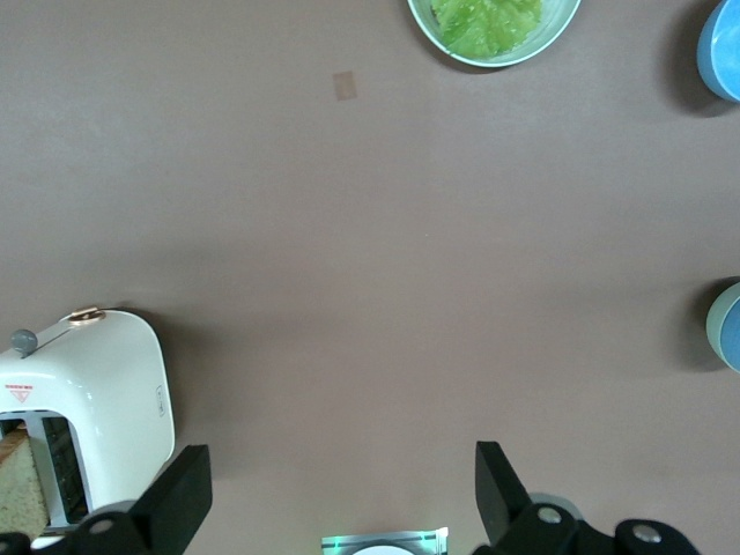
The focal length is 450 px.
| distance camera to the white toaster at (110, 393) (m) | 0.468 |
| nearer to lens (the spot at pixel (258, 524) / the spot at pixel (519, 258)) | spot at pixel (519, 258) |
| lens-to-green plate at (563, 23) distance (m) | 0.485 |
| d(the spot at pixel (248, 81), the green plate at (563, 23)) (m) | 0.357 |
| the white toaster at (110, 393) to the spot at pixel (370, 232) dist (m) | 0.340 |
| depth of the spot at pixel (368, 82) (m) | 0.517 |
